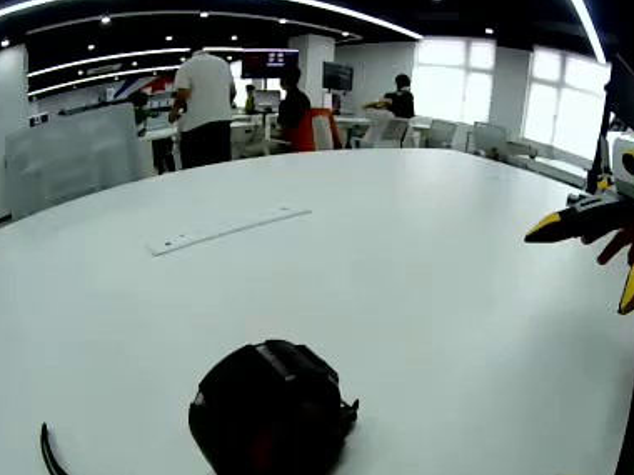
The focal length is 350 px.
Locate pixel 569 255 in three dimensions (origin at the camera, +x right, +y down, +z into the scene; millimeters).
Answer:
(441, 11, 513)

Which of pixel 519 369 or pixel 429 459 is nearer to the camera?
pixel 429 459

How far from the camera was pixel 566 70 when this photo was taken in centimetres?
382.9

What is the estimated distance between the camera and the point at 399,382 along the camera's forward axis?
257 mm

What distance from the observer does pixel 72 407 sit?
0.22 meters

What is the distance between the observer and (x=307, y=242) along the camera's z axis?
1.668 feet

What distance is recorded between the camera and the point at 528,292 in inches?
15.38

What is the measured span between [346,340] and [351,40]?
7582mm

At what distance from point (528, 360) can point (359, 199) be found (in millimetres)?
502

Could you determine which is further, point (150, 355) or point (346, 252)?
point (346, 252)

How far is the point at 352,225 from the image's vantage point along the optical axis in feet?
1.89

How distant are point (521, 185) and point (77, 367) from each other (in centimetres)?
121.4

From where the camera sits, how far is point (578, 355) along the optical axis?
0.895 ft

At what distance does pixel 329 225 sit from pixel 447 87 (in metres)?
5.87

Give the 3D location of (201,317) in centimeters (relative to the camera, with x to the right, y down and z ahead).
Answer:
(-11.9, 7.7, 34.2)

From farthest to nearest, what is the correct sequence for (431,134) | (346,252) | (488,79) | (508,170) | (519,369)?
(488,79)
(431,134)
(508,170)
(346,252)
(519,369)

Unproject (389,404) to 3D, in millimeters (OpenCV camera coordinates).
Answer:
(52, 122, 236)

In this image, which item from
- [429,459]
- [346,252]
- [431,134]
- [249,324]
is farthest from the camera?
[431,134]

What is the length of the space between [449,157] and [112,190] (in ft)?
4.11

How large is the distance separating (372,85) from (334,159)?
20.113ft

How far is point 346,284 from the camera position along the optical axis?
1.314 feet

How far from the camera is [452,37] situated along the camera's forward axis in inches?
202.16

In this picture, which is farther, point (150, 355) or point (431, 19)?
point (431, 19)
